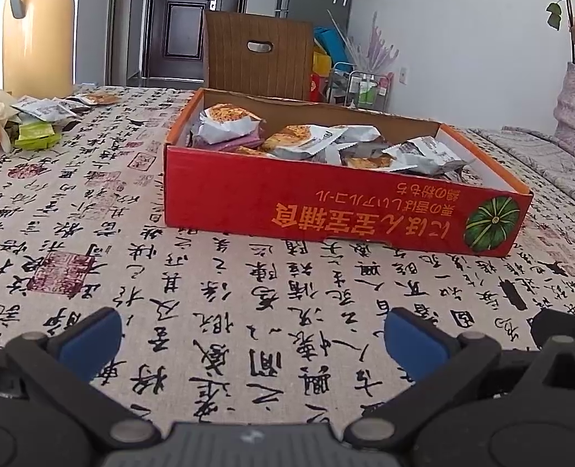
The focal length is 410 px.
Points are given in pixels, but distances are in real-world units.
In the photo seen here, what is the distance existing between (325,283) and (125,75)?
4.257 m

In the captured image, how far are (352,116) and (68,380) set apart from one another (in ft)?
1.627

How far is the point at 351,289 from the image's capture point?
0.967ft

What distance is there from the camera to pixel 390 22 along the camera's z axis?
2.187 metres

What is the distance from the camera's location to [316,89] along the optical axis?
6.845 ft

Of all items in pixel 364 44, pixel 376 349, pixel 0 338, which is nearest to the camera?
pixel 0 338

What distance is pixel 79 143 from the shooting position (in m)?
0.461

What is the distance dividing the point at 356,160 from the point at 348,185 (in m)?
0.104

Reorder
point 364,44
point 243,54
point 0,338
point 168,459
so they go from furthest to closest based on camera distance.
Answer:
point 364,44
point 243,54
point 0,338
point 168,459

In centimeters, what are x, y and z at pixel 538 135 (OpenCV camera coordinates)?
(64.1, -23.4, 88.3)

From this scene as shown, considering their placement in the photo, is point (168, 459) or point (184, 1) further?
point (184, 1)

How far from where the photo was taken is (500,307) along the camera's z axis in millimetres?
298

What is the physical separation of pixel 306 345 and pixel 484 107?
1.433 meters

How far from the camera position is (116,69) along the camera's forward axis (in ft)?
11.499

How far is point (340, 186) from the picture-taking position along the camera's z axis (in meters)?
0.314

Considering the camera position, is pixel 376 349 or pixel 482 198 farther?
pixel 482 198

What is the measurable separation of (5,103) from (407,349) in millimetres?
544

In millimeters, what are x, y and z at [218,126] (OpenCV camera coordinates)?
(-62, -97, 364)

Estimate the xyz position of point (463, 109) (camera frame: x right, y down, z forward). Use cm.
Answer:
(72.1, -48.5, 150.5)

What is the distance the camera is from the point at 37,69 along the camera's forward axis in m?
0.571

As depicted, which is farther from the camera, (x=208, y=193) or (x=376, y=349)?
(x=208, y=193)

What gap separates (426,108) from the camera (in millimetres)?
1802

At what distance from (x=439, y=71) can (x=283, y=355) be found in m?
1.800
